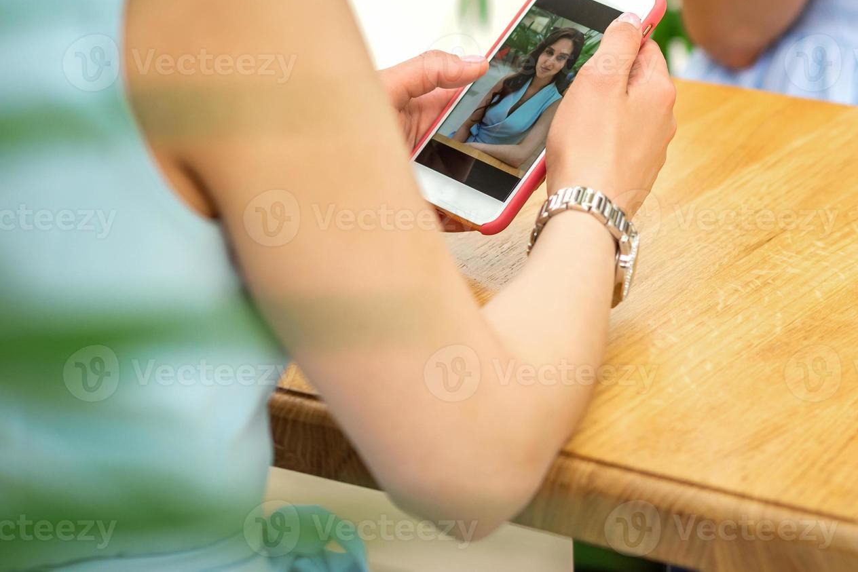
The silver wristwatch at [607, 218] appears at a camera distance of 0.63 meters.
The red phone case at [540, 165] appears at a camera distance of 0.69 meters.
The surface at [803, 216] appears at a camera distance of 0.75 meters.
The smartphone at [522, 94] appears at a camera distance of 0.72 meters.
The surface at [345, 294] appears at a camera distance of 0.54 meters.
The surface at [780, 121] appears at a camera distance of 0.86 meters.
